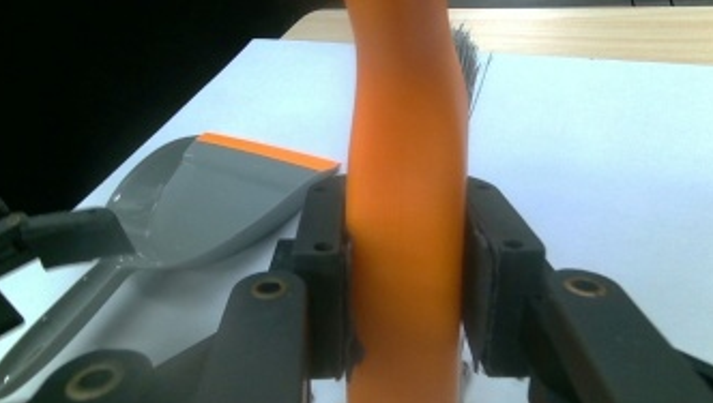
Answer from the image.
* **point (329,320) range from camera:** 0.08 metres
* **the dustpan @ (200,204) depth from viewpoint:** 0.39 metres
* **foreground pick, point (3,275) vs the handle @ (406,123):** the handle @ (406,123)
* **straight-line distance the handle @ (406,123) to the dustpan @ (200,204):** 0.34 metres
* **nearest pick (point (258,97), point (299,153)):** point (299,153)
* **point (267,114) distance from lens:** 0.45 metres
